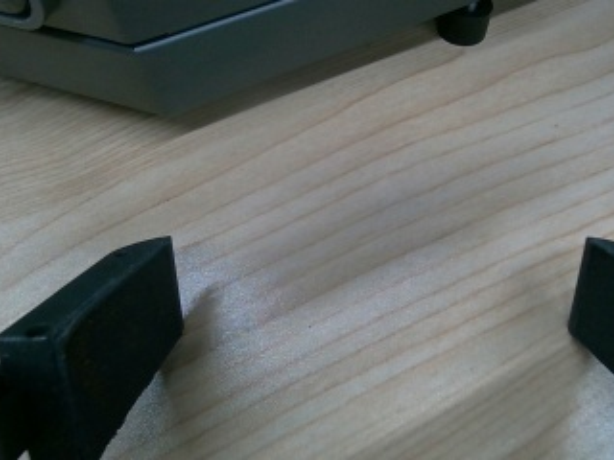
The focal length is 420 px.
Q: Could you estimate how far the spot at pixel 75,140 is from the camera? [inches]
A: Roughly 6.7 in from the viewpoint.
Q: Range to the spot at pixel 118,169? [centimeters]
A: Around 16.3 cm.
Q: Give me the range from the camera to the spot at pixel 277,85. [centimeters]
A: Depth: 18.0 cm.
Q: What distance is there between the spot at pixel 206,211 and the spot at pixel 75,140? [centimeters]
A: Just about 6.6 cm.
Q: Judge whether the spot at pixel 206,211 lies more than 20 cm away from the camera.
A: no
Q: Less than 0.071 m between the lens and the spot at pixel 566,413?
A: no
